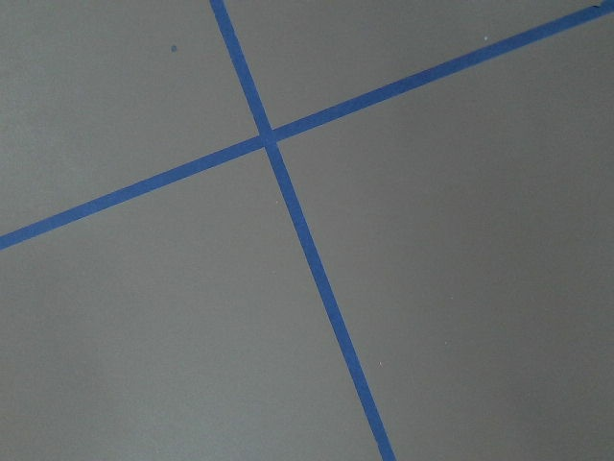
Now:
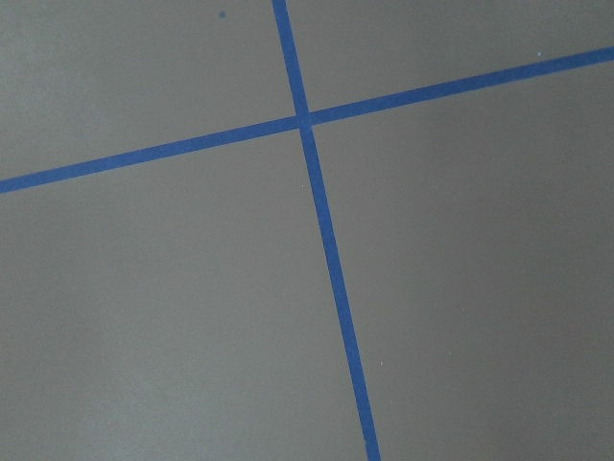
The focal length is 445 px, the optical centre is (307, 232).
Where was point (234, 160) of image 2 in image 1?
[207, 188]
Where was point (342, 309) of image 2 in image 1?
[334, 316]
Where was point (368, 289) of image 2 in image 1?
[357, 293]
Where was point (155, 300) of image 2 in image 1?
[151, 335]
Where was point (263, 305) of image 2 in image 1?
[257, 324]
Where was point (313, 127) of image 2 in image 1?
[278, 143]
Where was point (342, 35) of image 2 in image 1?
[291, 50]
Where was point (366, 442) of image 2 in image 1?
[379, 443]
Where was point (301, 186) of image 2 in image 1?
[276, 203]
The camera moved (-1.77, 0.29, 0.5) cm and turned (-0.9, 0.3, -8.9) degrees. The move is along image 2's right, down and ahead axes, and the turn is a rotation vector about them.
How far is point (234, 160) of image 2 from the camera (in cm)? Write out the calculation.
Match in image 1: (207, 188)
Lens distortion: small
Without the rotation = (207, 188) rotated by (0.9, -0.3, 8.9) degrees = (213, 166)
Shift in x = 213 - 234 = -21 px
Pixels from centre = 213 - 307 = -94 px
Depth = (focal length · move right - pixels from centre · move ahead) / shift = (445 · (-1.77) - (-94) · 0.5) / (-21) = (-787.65 - (-47)) / (-21) = -740.65 / (-21) = 35.3 cm
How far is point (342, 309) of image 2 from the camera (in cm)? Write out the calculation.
Match in image 1: (334, 316)
Lens distortion: small
Without the rotation = (334, 316) rotated by (0.9, -0.3, 8.9) degrees = (319, 312)
Shift in x = 319 - 342 = -23 px
Pixels from centre = 319 - 307 = 12 px
Depth = (focal length · move right - pixels from centre · move ahead) / shift = (445 · (-1.77) - 12 · 0.5) / (-23) = (-787.65 - 6) / (-23) = -793.65 / (-23) = 34.5 cm
